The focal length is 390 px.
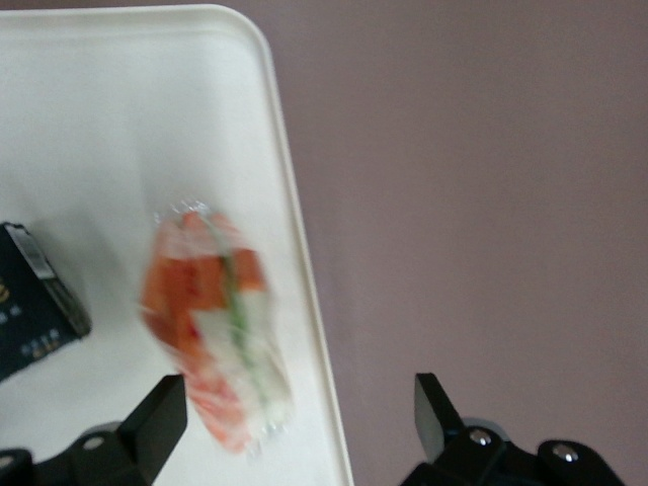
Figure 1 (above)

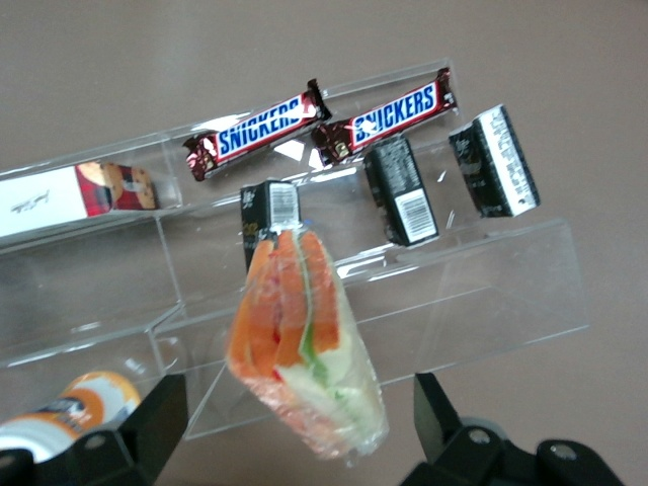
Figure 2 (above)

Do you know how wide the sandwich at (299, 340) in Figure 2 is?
The sandwich at (299, 340) in Figure 2 has a width of 5.5 cm.

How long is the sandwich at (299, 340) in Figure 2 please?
From one end to the other, the sandwich at (299, 340) in Figure 2 is roughly 13.5 cm.

